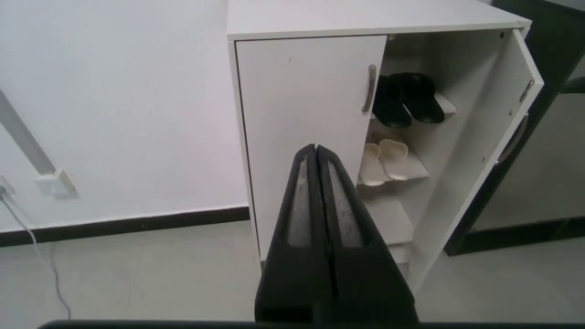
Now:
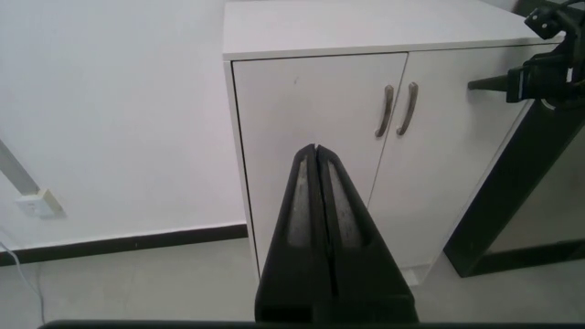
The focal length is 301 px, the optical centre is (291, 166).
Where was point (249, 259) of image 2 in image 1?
[251, 242]
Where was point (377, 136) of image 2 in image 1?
[363, 111]
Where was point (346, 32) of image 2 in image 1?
[334, 18]
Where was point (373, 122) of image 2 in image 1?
[359, 98]
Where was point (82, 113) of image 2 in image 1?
[98, 98]
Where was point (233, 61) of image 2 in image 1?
[236, 41]
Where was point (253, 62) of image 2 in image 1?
[254, 42]
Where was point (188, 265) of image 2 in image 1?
[193, 244]
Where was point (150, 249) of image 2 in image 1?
[156, 231]
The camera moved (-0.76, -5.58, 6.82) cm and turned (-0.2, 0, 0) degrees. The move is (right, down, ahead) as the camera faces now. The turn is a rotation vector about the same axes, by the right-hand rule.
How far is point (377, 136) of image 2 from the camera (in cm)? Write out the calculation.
Match in image 1: (363, 111)
Lens distortion: small
Without the rotation = (363, 111) rotated by (0.2, 0, 0) degrees = (363, 110)
Parallax in y = 110 - 136 = -26 px
Pixels from centre = 110 - 166 = -56 px
Depth = (focal length * move down - pixels from centre * move ahead) / parallax = (301 * (-5.58) - (-56) * 6.82) / (-26) = (-1679.58 - (-381.92)) / (-26) = -1297.66 / (-26) = 49.9 cm
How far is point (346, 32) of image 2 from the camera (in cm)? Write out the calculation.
Match in image 1: (334, 18)
Lens distortion: small
Without the rotation = (334, 18) rotated by (0.2, 0, 0) degrees = (334, 17)
Parallax in y = 17 - 32 = -15 px
Pixels from centre = 17 - 166 = -149 px
Depth = (focal length * move down - pixels from centre * move ahead) / parallax = (301 * (-5.58) - (-149) * 6.82) / (-15) = (-1679.58 - (-1016.18)) / (-15) = -663.4 / (-15) = 44.2 cm
